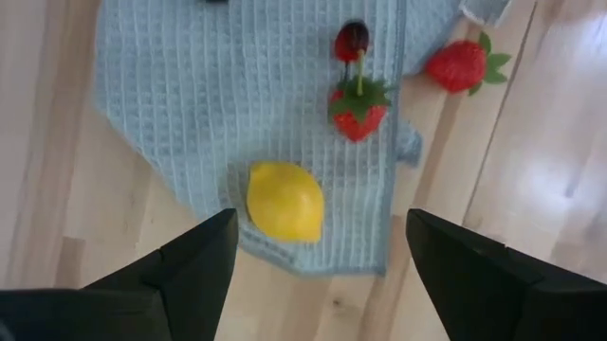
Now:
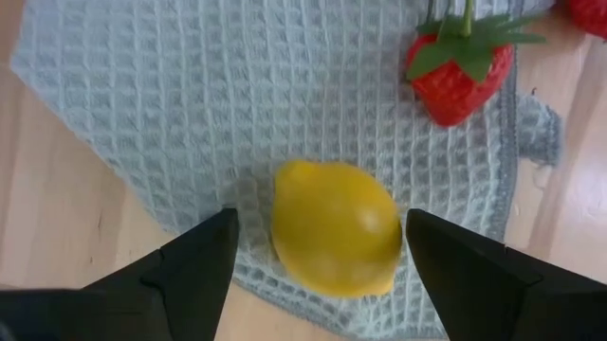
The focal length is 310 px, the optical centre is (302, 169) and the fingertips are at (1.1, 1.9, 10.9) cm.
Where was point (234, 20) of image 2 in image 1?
[227, 76]
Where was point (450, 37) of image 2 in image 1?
[351, 95]
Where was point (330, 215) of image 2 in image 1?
[282, 194]
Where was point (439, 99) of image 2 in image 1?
[346, 128]
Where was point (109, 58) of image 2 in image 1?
[152, 98]
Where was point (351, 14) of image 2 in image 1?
[298, 73]
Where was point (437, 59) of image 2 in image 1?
[342, 107]
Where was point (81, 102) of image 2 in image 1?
[136, 126]
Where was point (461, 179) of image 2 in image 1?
[363, 174]
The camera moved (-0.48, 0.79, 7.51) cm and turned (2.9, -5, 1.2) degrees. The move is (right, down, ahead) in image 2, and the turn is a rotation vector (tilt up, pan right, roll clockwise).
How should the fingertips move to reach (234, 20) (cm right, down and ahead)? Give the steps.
Same point in image 1: (227, 76)
Lens distortion: small
Without the rotation = (227, 76) rotated by (-2.9, 5, -1.2) degrees = (254, 96)
Parallax in y = 96 − 20 = 76 px
Pixels from centre = 96 − 169 = -73 px
Depth = (focal length × move down − pixels from centre × move ahead) / parallax = (310 × 0.79 − (-73) × 7.51) / 76 = (244.9 − (-548.23)) / 76 = 793.13 / 76 = 10.4 cm
Right of the camera = (x − centre x) × depth / focal length = (234 − 302) × 10.4 / 310 = -2.3 cm
Down from the camera = (y − centre y) × depth / focal length = (20 − 169) × 10.4 / 310 = -5.0 cm
Offset = (right, down, depth) − fingertips = (-2.3, -5.0, 10.4) − (1.1, 1.9, 10.9) = (-3.4, -6.9, -0.5) cm
Between the fingers? no
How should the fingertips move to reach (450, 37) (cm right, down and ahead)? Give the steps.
Same point in image 1: (351, 95)
Lens distortion: small
Without the rotation = (351, 95) rotated by (-2.9, 5, -1.2) degrees = (377, 109)
Parallax in x = 377 − 450 = -73 px
Pixels from centre = 377 − 302 = 75 px
Depth = (focal length × move right − pixels from centre × move ahead) / parallax = (310 × (-0.48) − 75 × 7.51) / (-73) = (-148.8 − 563.25) / (-73) = -712.05 / (-73) = 9.8 cm
Right of the camera = (x − centre x) × depth / focal length = (450 − 302) × 9.8 / 310 = 4.7 cm
Down from the camera = (y − centre y) × depth / focal length = (37 − 169) × 9.8 / 310 = -4.2 cm
Offset = (right, down, depth) − fingertips = (4.7, -4.2, 9.8) − (1.1, 1.9, 10.9) = (3.6, -6.1, -1.1) cm
Between the fingers? no
